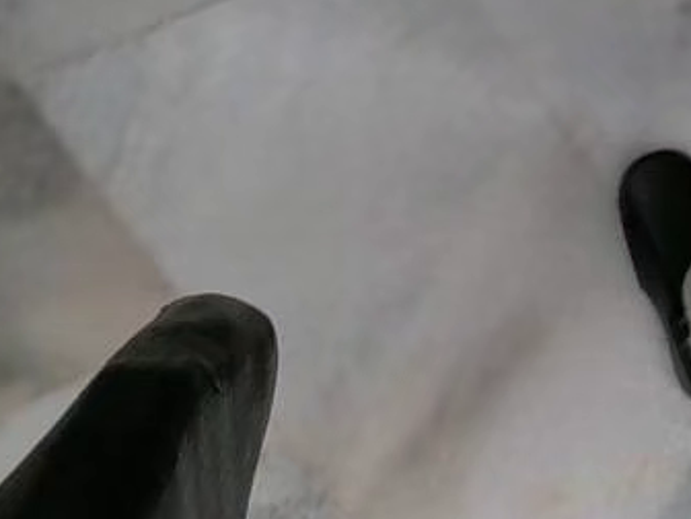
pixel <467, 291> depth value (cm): 61.5
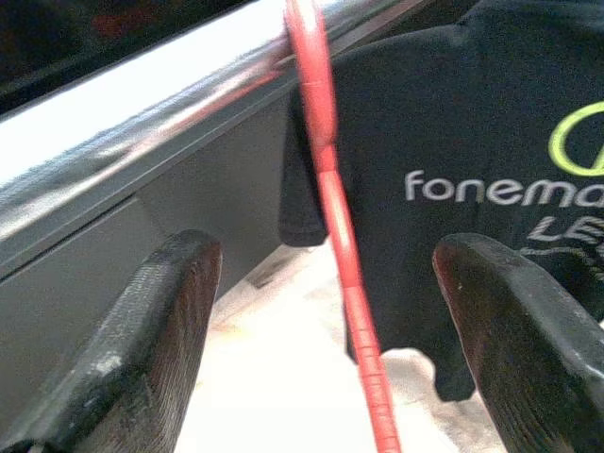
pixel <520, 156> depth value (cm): 29.1
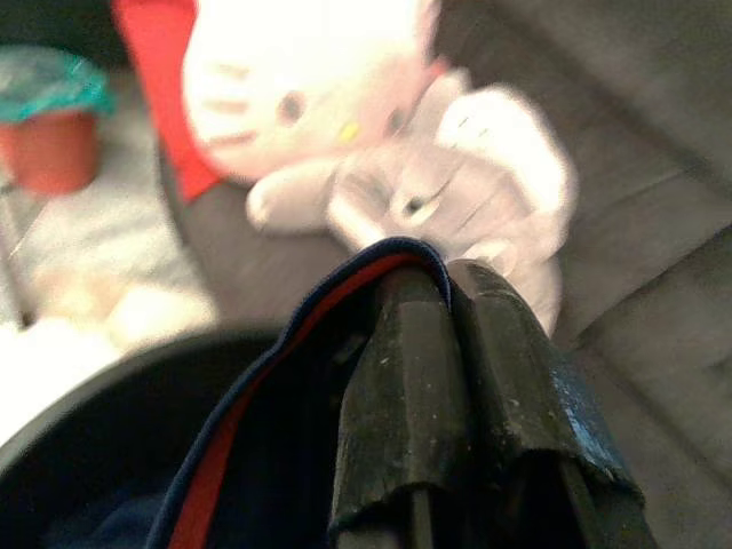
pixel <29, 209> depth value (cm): 104.5
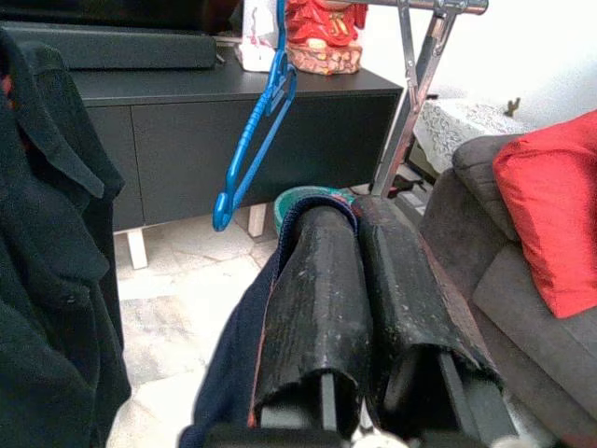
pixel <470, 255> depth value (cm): 87.1
